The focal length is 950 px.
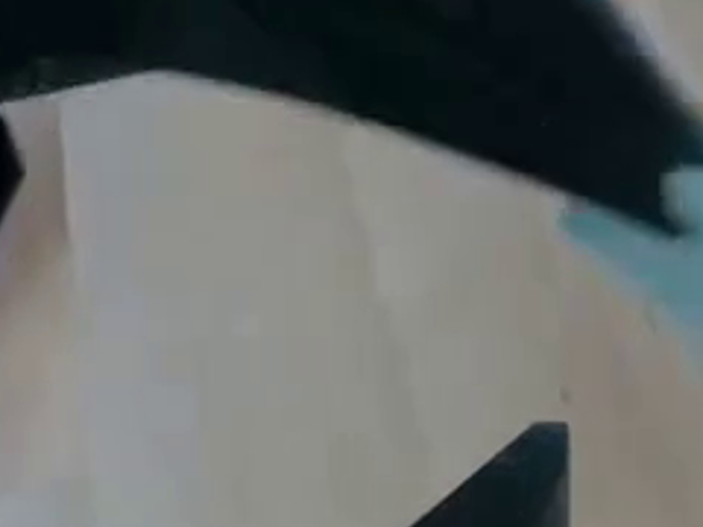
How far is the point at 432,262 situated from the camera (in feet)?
0.792

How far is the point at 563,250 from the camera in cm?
22.1

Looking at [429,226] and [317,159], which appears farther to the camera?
[317,159]

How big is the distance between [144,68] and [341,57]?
0.067ft

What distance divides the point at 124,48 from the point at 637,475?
0.133 m

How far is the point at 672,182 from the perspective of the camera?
0.098 meters

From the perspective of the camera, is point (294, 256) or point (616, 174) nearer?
point (616, 174)

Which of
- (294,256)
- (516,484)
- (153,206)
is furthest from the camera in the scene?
(153,206)

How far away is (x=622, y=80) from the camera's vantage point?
0.315 ft

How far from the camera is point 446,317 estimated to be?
9.11 inches

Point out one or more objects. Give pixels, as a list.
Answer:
- held sachet [701,262]

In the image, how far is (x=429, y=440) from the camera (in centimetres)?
21.9

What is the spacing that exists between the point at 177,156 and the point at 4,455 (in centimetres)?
10.0

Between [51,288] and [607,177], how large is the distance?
0.249 meters

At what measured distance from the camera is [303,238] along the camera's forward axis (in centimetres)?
26.9

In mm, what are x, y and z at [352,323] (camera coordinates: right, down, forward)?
(2, 15, 247)

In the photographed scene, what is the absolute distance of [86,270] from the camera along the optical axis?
314 mm

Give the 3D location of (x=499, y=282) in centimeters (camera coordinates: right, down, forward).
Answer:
(3.6, 0.5, 22.7)
